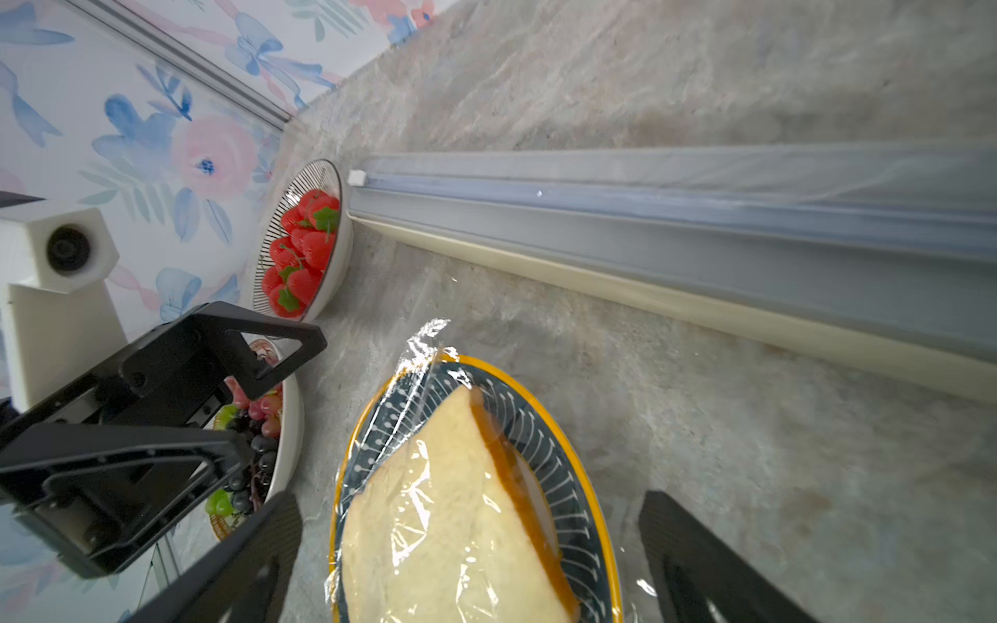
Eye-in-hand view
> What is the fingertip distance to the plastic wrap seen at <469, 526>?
About 103 mm straight-line.
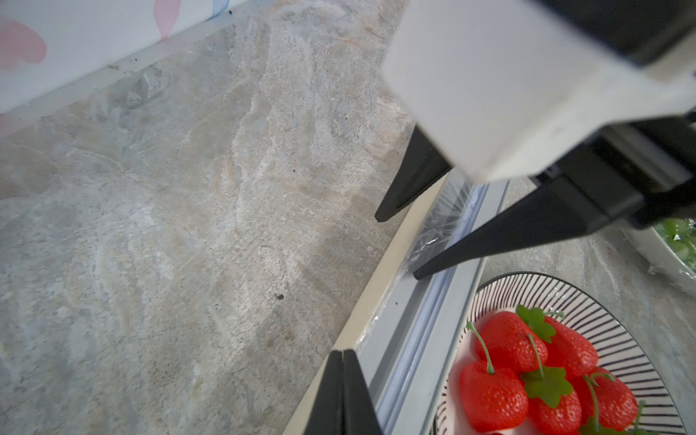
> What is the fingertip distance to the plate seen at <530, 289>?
About 186 mm straight-line.
